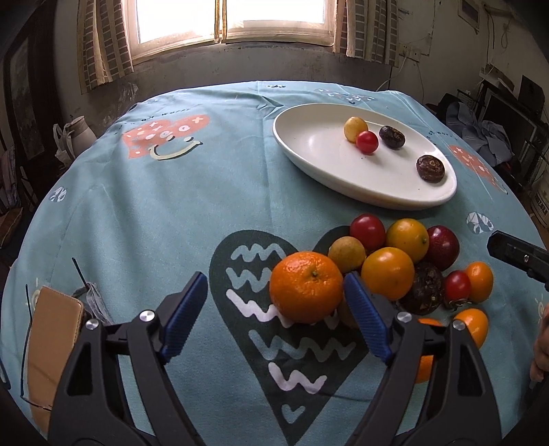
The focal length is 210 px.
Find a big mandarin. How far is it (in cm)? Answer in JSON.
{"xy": [306, 286], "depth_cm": 10.9}
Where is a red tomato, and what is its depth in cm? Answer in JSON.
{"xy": [366, 142], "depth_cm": 24.3}
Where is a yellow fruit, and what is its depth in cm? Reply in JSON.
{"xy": [355, 128], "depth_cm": 25.8}
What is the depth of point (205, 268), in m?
0.146
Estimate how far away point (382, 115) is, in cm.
30.8
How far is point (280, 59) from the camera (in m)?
0.816
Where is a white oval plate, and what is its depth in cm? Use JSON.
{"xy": [316, 151], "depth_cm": 25.2}
